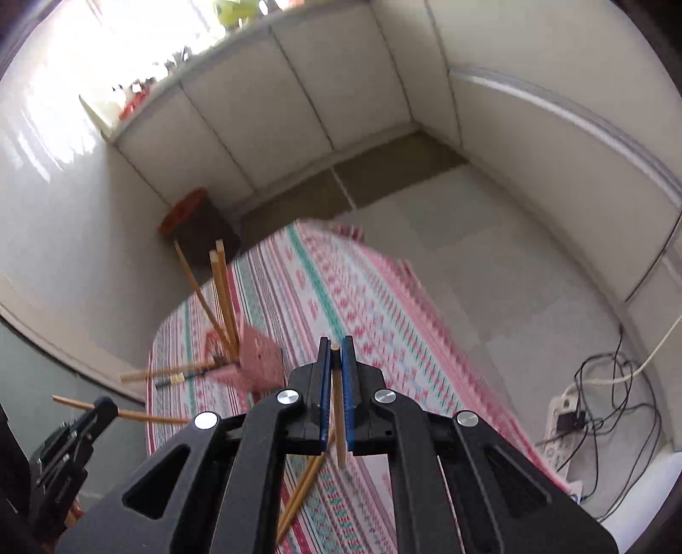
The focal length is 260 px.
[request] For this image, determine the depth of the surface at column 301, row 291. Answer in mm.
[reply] 430 millimetres
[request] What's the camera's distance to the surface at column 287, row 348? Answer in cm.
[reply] 37.5 centimetres
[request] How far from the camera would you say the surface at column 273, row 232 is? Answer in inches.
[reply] 40.4 inches
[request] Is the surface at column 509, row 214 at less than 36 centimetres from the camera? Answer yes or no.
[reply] no
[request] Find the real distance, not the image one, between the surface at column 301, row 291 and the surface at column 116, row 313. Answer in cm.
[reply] 63.2 centimetres
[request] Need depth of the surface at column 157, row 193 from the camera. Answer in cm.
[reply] 95.3 centimetres
